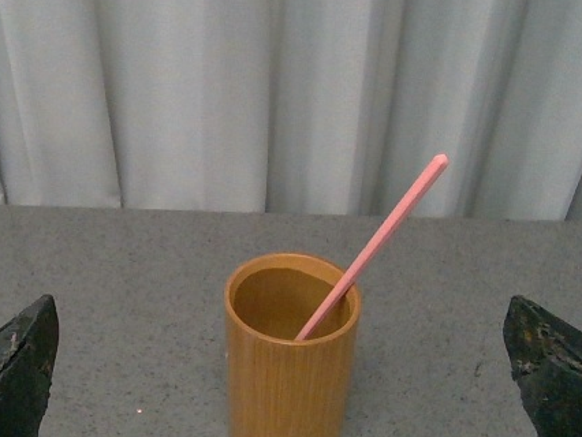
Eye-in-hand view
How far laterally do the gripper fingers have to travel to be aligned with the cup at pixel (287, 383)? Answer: Right by 2.7 cm.
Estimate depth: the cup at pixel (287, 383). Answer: 31.2 cm.
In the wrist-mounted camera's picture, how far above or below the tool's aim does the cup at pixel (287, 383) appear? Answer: Down by 18.3 cm.
